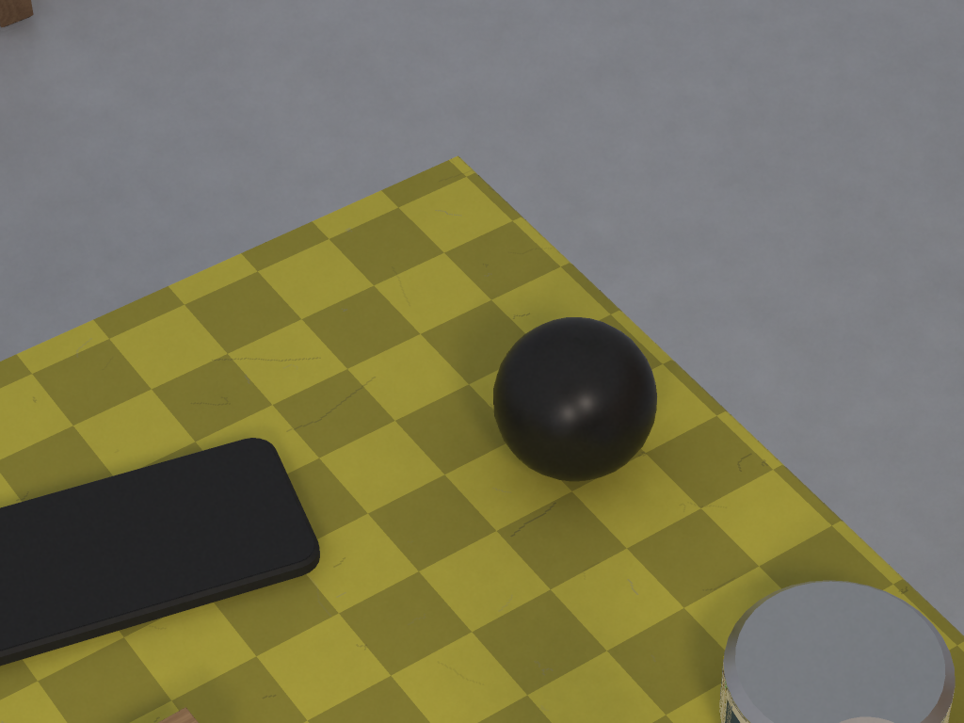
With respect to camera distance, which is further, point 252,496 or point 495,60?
point 495,60

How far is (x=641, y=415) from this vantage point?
1.023 metres

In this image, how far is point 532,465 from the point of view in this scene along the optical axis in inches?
40.65

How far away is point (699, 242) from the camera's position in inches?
90.97

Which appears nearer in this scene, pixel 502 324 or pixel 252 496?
pixel 252 496

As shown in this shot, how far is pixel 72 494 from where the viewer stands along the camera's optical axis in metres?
1.042

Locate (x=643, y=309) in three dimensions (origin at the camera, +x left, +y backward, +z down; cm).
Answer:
(-14.2, -225.0, -4.6)

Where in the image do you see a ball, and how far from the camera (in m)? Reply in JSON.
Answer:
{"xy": [574, 399], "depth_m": 1.009}

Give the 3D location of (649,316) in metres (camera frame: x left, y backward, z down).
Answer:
(-0.146, -2.243, -0.039)

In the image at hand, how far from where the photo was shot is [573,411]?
3.313ft

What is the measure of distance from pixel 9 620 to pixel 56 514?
56 mm

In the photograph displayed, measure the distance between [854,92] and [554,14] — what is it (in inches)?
12.29

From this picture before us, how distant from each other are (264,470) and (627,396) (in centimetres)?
15.4

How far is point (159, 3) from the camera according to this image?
101.20 inches

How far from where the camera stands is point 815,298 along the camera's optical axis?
2.257m

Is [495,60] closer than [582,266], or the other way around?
[582,266]

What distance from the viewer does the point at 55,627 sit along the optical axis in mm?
993

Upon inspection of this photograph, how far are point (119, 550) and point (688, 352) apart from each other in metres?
1.236
